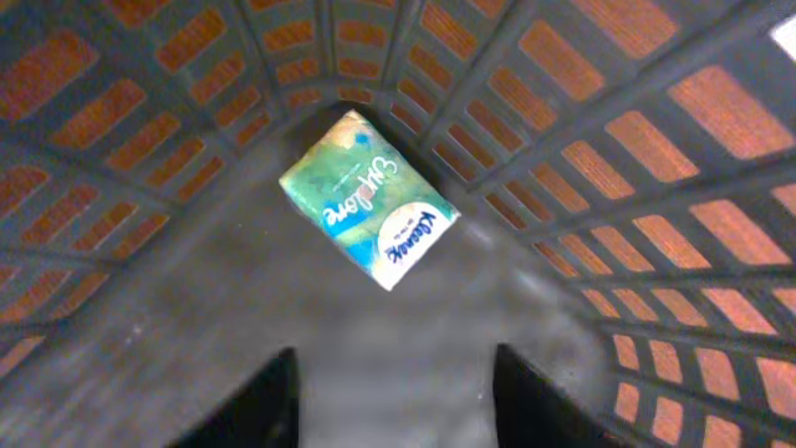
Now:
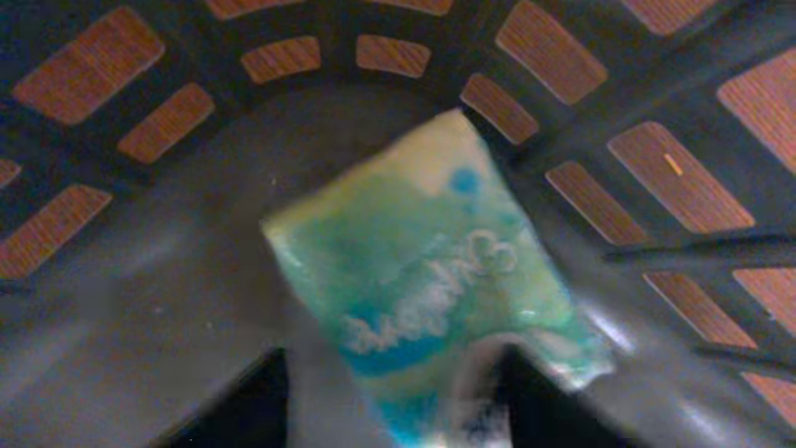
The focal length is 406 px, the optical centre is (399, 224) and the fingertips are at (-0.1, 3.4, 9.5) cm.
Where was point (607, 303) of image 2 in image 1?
[473, 215]
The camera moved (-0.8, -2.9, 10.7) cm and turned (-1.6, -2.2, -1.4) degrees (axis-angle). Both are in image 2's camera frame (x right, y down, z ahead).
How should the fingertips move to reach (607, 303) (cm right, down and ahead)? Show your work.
Match in image 1: (473, 215)
Lens distortion: small
Corrected for the turn = (473, 215) rotated by (1.6, 2.2, 1.4) degrees = (490, 206)
Disparity in x = 490 - 607 = -117 px
Pixels from centre = 490 - 399 = 91 px
Depth = (focal length × move right - pixels from centre × move ahead) / disparity = (406 × (-0.8) - 91 × 10.7) / (-117) = (-324.8 - 973.7) / (-117) = -1298.5 / (-117) = 11.1 cm
Right of the camera = (x - centre x) × depth / focal length = (607 - 399) × 11.1 / 406 = 5.7 cm
Down from the camera = (y - centre y) × depth / focal length = (303 - 224) × 11.1 / 406 = 2.2 cm
From the fingertips = (right, down, depth) - fingertips = (5.7, 2.2, 11.1) - (-0.1, 3.4, 9.5) = (5.8, -1.2, 1.6) cm
Between the fingers? no
